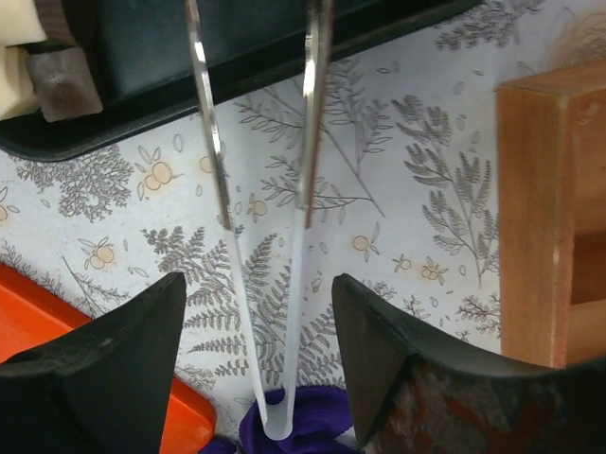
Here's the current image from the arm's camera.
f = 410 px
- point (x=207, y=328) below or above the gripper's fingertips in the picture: below
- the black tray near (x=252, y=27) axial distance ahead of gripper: 9.8 cm
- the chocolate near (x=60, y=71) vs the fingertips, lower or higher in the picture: higher
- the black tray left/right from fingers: left 0.3 cm
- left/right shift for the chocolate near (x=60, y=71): left 8.3 cm
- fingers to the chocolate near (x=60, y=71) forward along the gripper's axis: 7.9 cm
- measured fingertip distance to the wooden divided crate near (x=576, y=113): 12.3 cm
